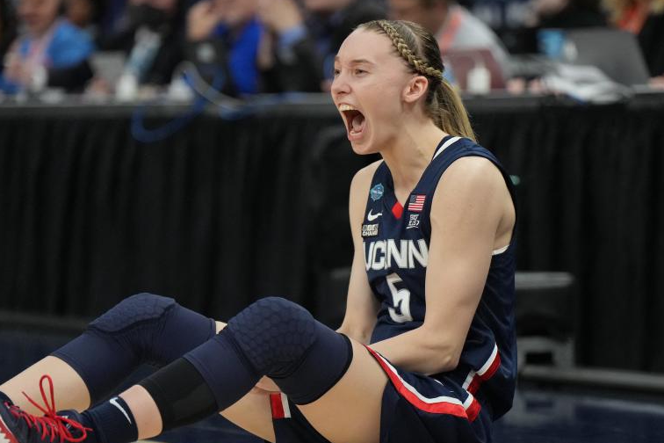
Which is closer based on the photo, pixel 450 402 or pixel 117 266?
pixel 450 402

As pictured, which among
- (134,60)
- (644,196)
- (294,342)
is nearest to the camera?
(294,342)

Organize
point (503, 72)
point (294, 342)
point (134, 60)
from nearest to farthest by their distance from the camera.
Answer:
point (294, 342), point (503, 72), point (134, 60)

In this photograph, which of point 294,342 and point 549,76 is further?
point 549,76

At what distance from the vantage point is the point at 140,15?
15.2m

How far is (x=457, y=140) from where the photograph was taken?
5.81 metres

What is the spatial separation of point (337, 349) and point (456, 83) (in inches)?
223

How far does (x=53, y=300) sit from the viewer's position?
42.5ft

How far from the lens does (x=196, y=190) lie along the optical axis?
1184cm

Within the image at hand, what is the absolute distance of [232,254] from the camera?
11.5 metres

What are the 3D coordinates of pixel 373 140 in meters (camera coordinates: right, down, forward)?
(0.08, -0.16, 5.73)

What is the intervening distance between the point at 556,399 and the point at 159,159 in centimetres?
340

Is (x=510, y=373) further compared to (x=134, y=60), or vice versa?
(x=134, y=60)

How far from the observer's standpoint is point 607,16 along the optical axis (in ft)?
40.8

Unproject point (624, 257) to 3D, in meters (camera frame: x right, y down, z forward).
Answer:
(0.93, 0.11, 9.37)

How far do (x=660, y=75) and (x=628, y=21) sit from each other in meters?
0.52

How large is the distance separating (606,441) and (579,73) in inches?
102

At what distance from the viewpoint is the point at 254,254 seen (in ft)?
37.6

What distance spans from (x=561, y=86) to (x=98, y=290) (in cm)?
333

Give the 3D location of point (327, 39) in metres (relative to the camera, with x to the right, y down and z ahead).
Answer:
(-0.02, -0.79, 12.83)

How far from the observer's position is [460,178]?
5580 millimetres

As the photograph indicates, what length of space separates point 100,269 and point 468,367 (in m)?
6.93

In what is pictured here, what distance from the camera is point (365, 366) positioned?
530cm
